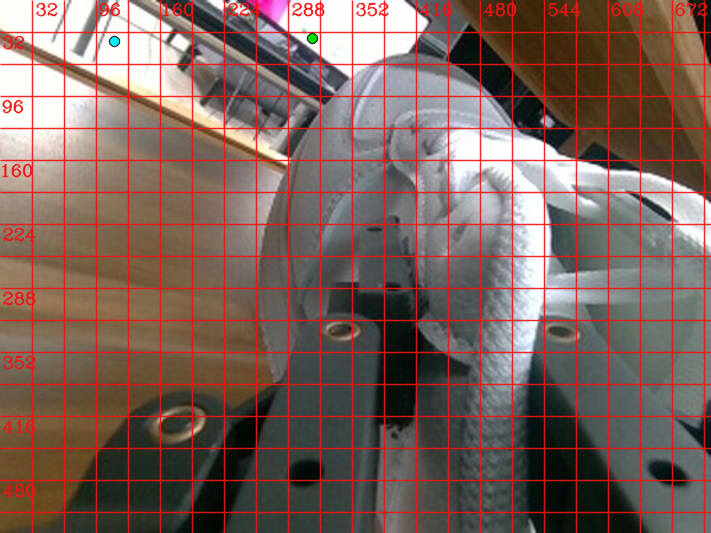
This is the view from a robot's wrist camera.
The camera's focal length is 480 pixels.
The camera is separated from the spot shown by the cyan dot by 65.1 in.
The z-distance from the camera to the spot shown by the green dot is 64.4 in.
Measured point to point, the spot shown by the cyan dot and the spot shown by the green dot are 25.7 in apart.
